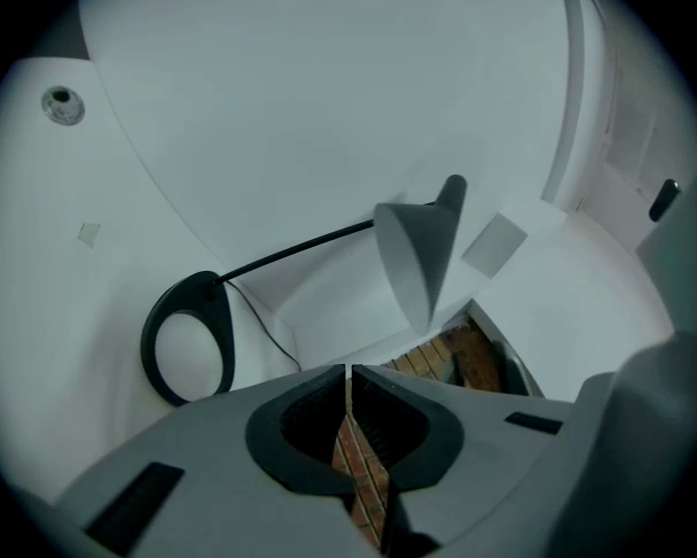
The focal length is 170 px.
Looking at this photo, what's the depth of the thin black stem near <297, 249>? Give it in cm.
Around 23.0 centimeters.

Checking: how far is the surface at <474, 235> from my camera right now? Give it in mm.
Around 533 millimeters.

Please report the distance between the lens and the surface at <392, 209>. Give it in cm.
Around 13.1 centimeters.

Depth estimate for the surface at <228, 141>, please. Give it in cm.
Around 17.9 centimeters.

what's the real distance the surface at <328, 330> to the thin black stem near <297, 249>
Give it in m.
Around 0.344 meters.

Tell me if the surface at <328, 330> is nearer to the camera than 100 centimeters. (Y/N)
Y.

